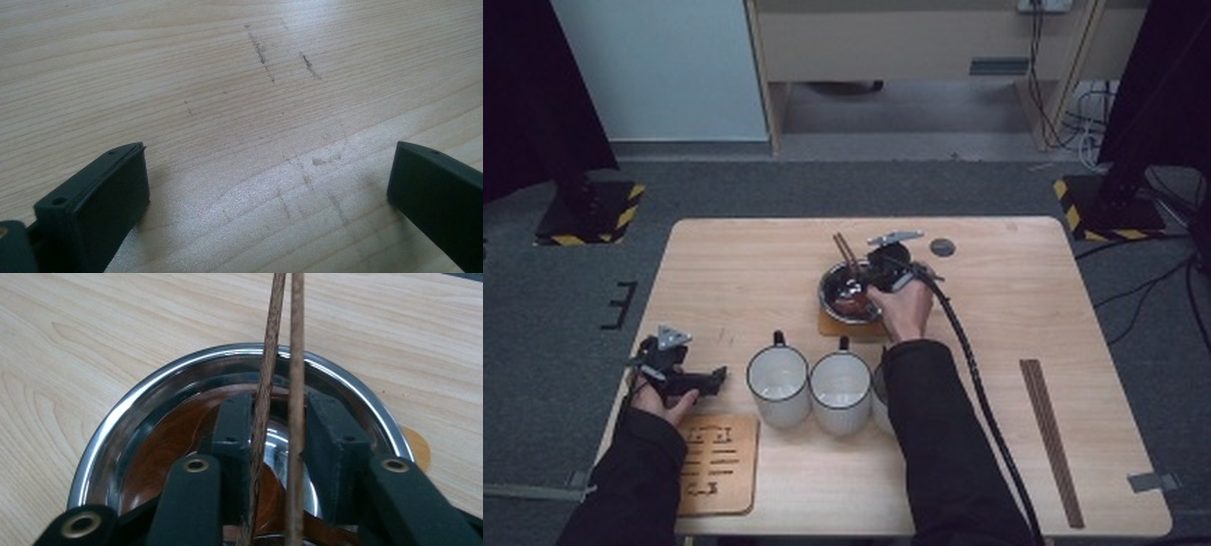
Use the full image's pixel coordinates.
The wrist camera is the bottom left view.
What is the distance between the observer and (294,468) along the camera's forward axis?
0.089 m

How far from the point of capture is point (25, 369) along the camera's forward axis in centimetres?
23.5

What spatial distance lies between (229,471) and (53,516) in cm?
14.8

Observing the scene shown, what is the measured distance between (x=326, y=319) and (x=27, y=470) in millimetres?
224

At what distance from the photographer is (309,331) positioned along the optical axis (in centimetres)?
21.8

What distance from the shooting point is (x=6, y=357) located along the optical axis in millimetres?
245

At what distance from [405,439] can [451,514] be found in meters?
0.068

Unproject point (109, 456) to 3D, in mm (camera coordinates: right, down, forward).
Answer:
(-59, 21, 137)

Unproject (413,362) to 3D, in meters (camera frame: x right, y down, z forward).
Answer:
(0.113, -0.031, 0.192)

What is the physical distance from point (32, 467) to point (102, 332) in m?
0.114

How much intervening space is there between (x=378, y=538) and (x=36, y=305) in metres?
0.325

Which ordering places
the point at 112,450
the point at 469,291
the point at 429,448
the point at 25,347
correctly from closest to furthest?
the point at 112,450
the point at 429,448
the point at 469,291
the point at 25,347

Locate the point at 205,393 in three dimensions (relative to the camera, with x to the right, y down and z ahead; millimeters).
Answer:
(-19, -8, 158)

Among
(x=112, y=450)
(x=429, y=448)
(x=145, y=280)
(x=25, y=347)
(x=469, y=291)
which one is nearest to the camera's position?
(x=112, y=450)

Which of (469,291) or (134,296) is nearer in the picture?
(469,291)

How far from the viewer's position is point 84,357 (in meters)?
0.234

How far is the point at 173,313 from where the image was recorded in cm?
24.6

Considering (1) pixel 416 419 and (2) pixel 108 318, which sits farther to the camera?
(2) pixel 108 318

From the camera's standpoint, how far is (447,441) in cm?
16.4

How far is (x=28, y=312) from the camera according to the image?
272mm

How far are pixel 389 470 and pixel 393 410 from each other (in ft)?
0.415

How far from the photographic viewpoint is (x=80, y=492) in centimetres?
12.4

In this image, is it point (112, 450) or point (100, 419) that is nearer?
point (112, 450)
